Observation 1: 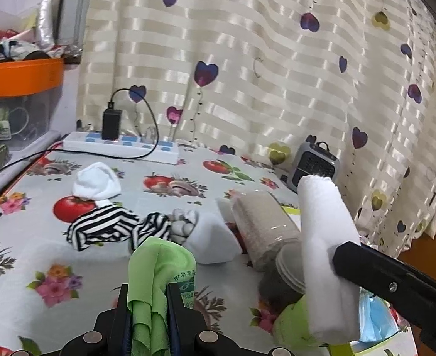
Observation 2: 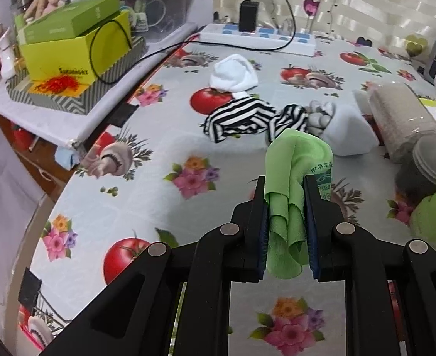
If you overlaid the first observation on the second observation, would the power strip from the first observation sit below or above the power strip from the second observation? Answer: Below.
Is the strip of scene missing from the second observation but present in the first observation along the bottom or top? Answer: Top.
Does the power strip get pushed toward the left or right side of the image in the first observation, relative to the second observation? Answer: Left.
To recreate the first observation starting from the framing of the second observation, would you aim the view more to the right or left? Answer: Right.
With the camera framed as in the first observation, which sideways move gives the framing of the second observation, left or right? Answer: Left.
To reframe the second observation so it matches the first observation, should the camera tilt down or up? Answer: Up.
